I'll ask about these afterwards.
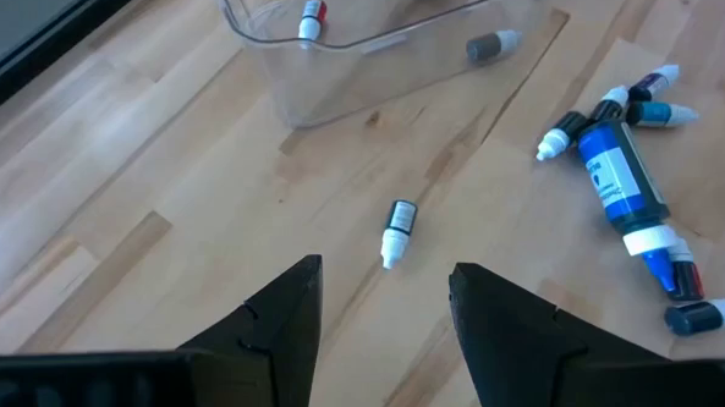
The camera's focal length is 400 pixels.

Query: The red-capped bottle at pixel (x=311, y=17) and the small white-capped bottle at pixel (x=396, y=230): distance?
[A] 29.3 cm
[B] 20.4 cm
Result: [B] 20.4 cm
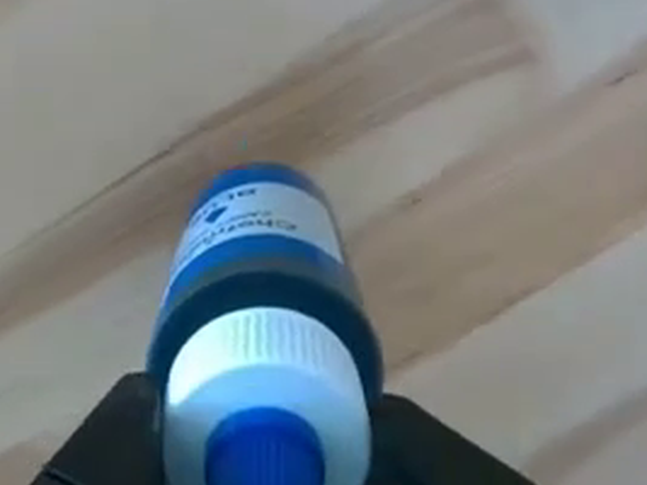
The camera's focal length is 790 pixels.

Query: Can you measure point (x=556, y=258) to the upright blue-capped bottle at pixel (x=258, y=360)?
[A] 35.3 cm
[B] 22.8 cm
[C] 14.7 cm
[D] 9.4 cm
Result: [C] 14.7 cm
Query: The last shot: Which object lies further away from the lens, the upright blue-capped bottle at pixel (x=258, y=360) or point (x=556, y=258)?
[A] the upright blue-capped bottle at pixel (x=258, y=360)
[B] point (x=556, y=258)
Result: [B] point (x=556, y=258)
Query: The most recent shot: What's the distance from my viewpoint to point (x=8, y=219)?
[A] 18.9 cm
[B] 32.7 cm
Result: [A] 18.9 cm
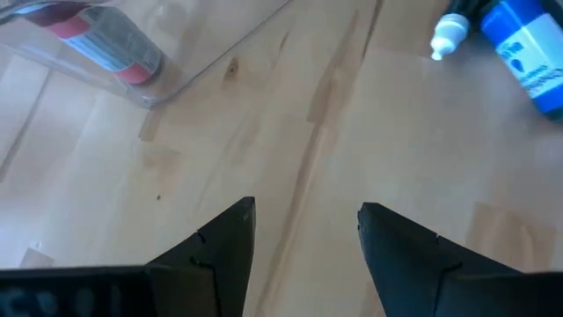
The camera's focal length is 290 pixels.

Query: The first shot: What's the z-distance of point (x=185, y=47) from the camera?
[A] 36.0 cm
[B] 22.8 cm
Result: [A] 36.0 cm
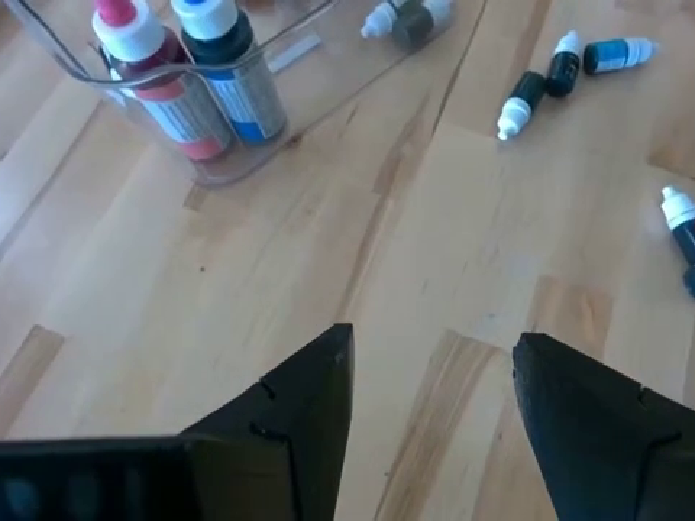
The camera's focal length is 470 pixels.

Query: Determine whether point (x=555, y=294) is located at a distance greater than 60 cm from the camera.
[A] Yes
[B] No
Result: [B] No
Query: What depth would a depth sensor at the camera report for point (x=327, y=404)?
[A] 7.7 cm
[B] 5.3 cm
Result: [A] 7.7 cm
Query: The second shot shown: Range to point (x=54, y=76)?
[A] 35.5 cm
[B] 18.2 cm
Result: [B] 18.2 cm
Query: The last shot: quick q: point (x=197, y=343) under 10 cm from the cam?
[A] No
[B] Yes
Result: [A] No
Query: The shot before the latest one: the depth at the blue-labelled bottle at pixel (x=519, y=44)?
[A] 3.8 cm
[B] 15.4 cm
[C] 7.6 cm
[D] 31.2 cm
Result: [B] 15.4 cm
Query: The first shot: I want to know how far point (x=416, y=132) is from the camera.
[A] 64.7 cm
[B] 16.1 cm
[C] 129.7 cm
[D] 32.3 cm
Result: [D] 32.3 cm
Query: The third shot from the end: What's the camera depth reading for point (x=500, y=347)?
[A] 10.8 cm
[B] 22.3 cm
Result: [B] 22.3 cm
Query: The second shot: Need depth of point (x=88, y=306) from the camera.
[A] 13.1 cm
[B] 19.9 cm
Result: [B] 19.9 cm
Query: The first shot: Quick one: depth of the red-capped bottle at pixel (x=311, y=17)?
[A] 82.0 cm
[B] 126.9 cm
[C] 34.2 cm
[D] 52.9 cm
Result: [C] 34.2 cm
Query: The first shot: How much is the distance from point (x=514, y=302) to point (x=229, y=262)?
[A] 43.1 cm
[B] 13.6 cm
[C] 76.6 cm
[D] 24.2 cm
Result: [D] 24.2 cm
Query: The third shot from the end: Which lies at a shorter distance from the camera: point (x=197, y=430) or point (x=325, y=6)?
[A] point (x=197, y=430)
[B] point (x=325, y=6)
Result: [A] point (x=197, y=430)
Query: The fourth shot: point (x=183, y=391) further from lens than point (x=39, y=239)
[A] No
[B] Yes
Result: [A] No
